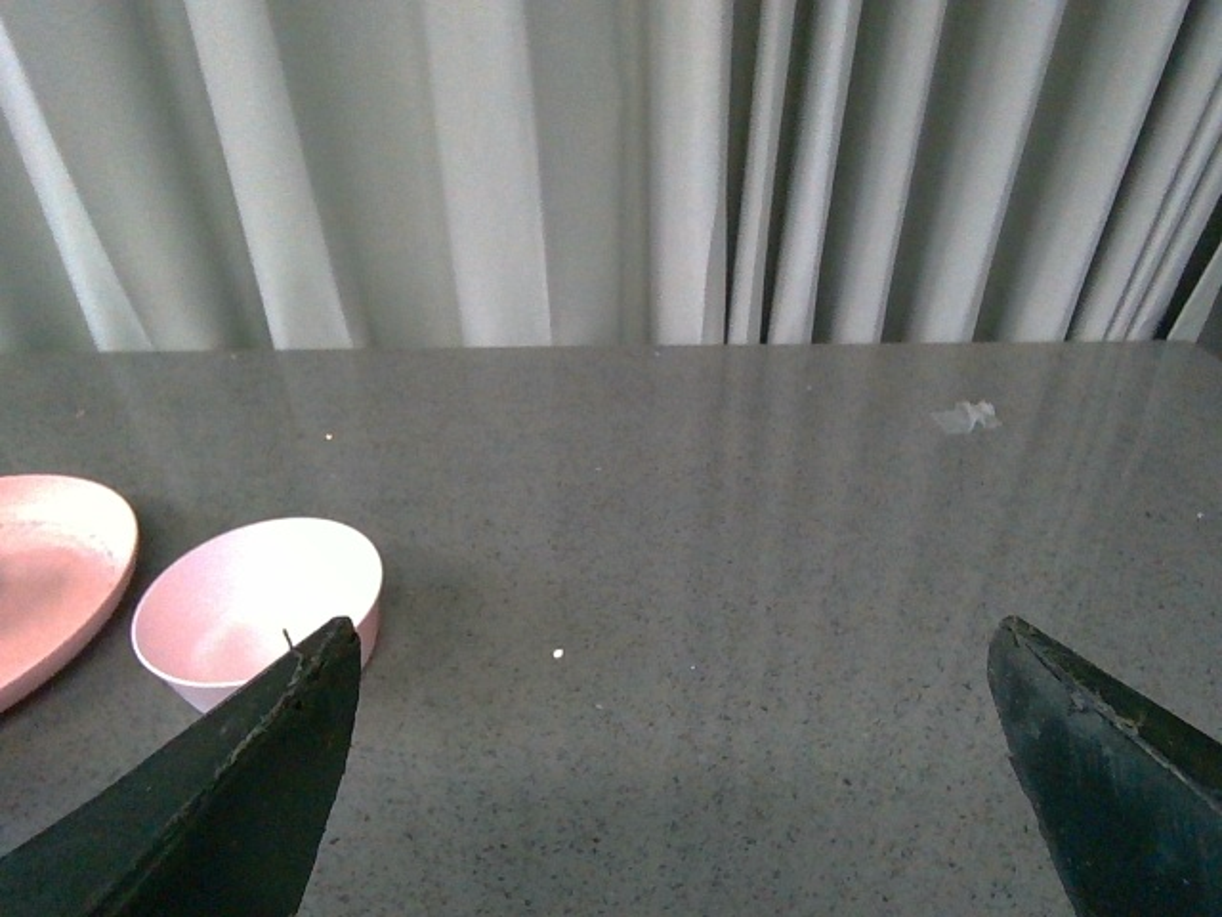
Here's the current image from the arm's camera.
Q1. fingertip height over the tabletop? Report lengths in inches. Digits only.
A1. 9.1

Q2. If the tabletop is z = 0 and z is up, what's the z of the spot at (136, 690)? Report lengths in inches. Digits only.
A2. 0.0

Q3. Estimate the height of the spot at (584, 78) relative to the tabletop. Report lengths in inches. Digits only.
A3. 9.5

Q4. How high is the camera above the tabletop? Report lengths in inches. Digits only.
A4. 12.0

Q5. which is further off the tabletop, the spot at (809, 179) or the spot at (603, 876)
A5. spot at (809, 179)

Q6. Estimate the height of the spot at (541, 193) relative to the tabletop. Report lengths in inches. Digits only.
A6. 6.0

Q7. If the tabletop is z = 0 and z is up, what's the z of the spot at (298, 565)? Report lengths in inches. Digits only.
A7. 0.9

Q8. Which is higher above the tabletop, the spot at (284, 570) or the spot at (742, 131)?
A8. spot at (742, 131)

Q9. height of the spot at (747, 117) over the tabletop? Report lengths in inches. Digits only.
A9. 8.4

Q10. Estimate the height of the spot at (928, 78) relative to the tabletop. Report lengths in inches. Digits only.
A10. 9.6

